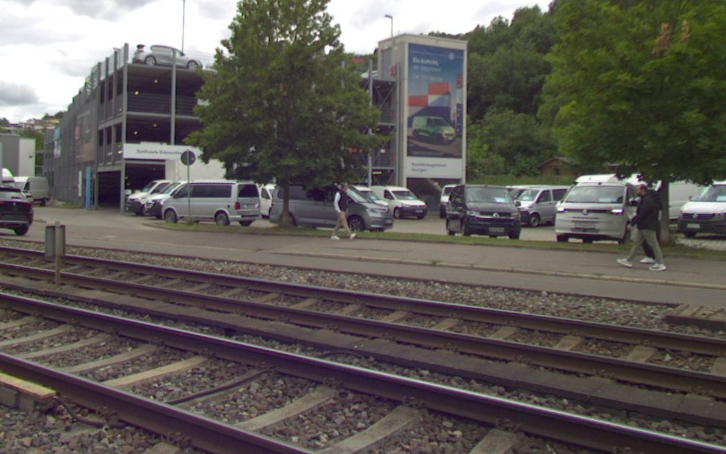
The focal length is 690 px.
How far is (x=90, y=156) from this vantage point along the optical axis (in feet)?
149

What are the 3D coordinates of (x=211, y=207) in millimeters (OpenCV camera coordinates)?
(-6575, -766, 29503)

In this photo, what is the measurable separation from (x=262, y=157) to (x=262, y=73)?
2.67 metres

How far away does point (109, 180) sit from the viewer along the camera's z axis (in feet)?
162

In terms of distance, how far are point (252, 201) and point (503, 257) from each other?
15072 millimetres

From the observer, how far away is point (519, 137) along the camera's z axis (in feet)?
197

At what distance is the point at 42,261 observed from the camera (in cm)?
1251

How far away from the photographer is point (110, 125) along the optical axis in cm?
4065

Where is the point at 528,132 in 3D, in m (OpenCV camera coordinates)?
(13.71, -7.80, 60.03)

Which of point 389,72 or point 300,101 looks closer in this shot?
point 300,101

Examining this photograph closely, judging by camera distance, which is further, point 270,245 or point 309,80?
point 309,80

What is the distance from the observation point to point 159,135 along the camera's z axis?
1905 inches

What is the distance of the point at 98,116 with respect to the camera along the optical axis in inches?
1738

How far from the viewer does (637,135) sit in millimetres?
18279

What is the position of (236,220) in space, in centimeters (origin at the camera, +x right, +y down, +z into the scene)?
(-539, -25, 2900)

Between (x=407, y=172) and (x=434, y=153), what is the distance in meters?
2.52

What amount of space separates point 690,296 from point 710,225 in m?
19.3

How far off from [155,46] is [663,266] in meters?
32.0

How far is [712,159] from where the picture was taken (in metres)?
18.0

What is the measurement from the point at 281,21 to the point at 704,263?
48.2 feet

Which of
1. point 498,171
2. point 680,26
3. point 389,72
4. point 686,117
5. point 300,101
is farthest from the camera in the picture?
point 498,171

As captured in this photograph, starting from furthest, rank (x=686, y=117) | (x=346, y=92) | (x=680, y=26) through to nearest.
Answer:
1. (x=346, y=92)
2. (x=680, y=26)
3. (x=686, y=117)

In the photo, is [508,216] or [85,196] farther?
[85,196]
